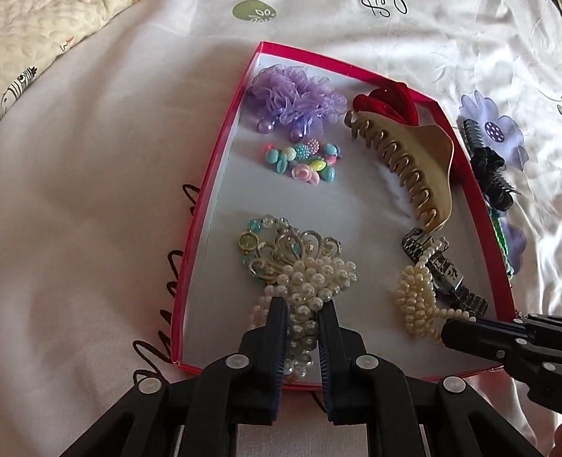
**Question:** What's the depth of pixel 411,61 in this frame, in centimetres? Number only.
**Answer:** 33.1

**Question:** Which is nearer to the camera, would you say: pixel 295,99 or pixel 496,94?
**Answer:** pixel 295,99

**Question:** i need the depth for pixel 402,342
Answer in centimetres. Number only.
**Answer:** 14.3

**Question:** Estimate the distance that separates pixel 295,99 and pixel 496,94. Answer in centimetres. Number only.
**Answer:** 44.2

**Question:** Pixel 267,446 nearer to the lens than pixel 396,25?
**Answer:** Yep

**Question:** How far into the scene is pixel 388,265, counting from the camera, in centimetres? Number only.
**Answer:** 17.2

